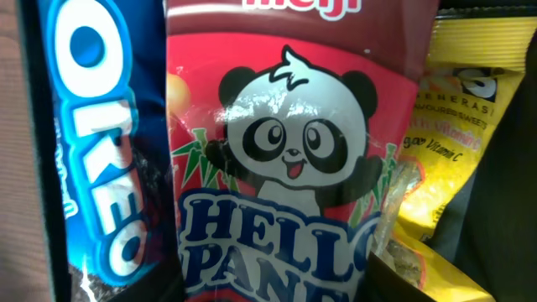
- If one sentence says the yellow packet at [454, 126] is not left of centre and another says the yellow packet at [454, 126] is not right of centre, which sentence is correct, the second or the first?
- The first
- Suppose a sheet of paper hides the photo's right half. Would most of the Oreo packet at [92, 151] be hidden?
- No
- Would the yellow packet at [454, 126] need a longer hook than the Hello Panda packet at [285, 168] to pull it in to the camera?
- Yes
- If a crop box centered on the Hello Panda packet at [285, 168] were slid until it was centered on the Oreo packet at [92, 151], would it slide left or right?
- Left
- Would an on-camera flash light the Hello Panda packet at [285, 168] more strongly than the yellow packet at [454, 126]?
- Yes
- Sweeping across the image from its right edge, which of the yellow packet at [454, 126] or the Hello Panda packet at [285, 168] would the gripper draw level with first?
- The yellow packet
